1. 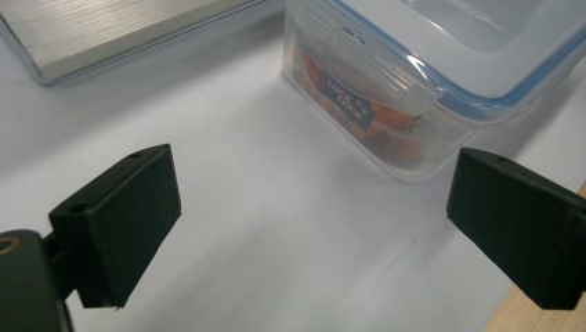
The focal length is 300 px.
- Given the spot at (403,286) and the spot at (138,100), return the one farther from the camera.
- The spot at (138,100).
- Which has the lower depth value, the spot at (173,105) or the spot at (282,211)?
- The spot at (282,211).
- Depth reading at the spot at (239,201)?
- 148mm.
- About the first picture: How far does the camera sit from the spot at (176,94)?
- 178mm.
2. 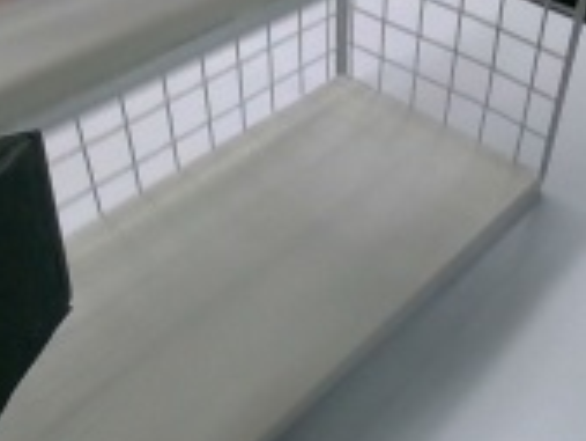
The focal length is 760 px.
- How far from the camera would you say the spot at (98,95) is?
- 170mm.
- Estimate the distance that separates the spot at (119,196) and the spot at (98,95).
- 264mm.
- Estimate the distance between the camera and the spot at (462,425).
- 320mm.
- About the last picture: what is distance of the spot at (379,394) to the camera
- 332mm.
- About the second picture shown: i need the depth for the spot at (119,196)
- 428mm.
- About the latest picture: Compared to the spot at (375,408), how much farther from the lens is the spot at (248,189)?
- 83mm.
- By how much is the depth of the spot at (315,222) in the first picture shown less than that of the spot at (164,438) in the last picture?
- 157mm.
